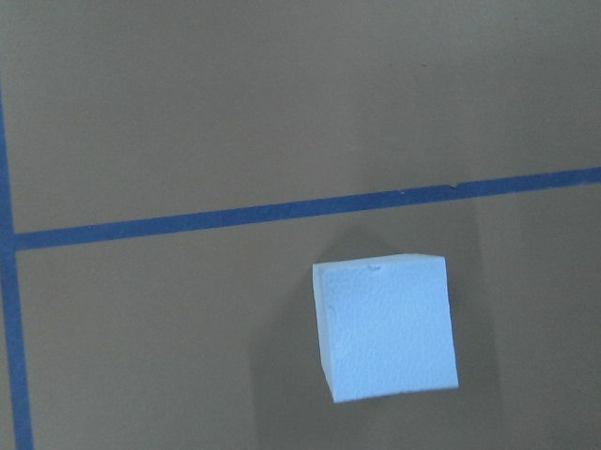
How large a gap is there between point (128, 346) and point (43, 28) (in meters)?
0.19

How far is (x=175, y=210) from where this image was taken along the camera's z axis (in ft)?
0.81

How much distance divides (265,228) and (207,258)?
37mm

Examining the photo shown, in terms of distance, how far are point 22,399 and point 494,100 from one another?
31.9cm

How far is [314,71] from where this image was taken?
0.25 metres

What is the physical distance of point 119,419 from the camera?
9.65 inches

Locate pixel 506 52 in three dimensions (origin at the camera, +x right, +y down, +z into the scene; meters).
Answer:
(0.121, -0.102, 0.255)

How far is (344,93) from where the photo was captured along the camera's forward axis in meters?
0.25

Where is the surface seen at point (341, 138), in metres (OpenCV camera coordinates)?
(0.023, -0.051, 0.250)

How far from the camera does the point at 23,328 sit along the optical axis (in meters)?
0.24

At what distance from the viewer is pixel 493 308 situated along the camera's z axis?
251 mm

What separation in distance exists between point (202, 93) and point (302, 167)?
71 millimetres

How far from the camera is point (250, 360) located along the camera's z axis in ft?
0.81

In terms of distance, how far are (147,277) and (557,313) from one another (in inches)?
9.33

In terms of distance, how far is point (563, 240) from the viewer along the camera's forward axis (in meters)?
0.25

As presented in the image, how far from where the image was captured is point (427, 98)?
9.93 inches

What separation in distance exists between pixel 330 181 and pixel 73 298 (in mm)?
159

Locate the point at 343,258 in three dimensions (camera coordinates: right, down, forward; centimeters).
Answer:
(2.5, 1.8, 25.2)
